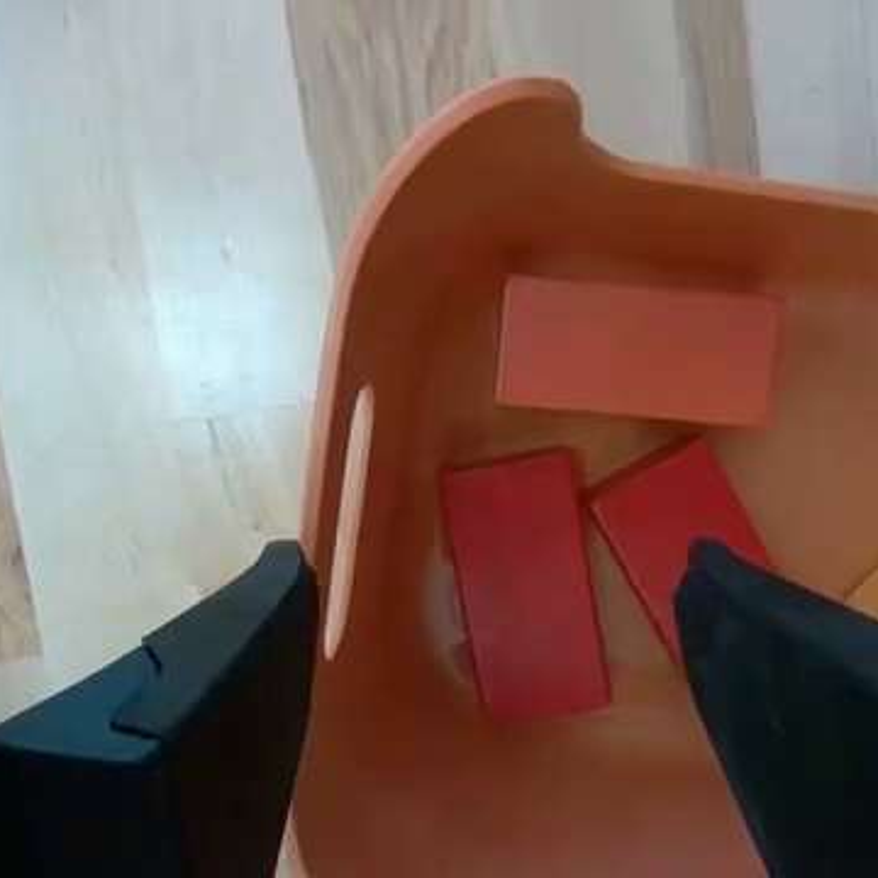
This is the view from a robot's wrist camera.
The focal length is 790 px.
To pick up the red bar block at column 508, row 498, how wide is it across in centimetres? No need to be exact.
3 centimeters
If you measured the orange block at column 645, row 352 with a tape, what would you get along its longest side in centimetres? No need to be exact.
6 centimeters
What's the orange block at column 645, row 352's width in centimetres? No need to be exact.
3 centimeters
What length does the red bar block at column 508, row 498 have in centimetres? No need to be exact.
6 centimeters
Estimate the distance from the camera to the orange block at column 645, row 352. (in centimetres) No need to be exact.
18 centimeters
